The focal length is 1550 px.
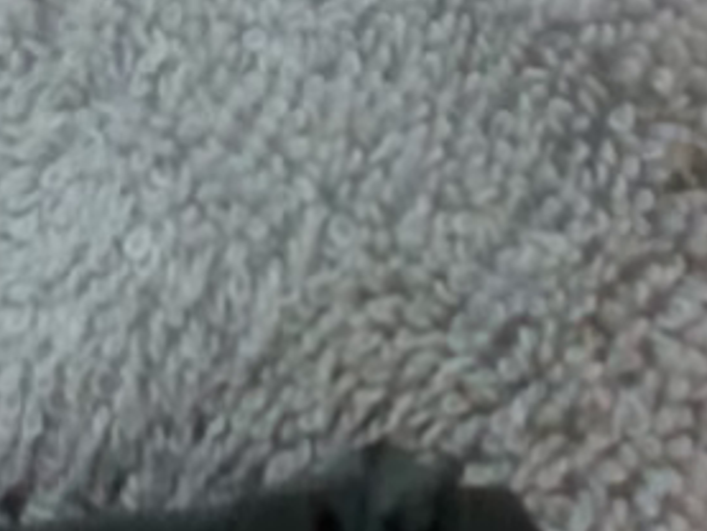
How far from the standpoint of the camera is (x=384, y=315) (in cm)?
12.6

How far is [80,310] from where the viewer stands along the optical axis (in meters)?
0.12

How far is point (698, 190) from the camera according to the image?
123mm

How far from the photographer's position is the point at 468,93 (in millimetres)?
123

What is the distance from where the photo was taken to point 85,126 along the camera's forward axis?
12.6 centimetres

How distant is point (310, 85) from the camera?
0.12m

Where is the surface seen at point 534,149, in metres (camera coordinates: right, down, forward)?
(0.014, -0.009, 0.123)

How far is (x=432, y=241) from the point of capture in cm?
12.5

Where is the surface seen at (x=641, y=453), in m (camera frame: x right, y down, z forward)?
(0.023, 0.015, 0.124)

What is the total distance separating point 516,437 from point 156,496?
1.19 inches

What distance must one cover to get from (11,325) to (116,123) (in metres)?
0.02

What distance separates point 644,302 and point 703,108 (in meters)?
0.02

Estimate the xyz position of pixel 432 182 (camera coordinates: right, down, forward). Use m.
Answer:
(0.006, -0.007, 0.124)

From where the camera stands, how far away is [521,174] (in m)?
0.12

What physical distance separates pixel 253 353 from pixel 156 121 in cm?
2.0

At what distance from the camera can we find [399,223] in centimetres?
12.5

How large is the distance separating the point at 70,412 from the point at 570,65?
0.05m
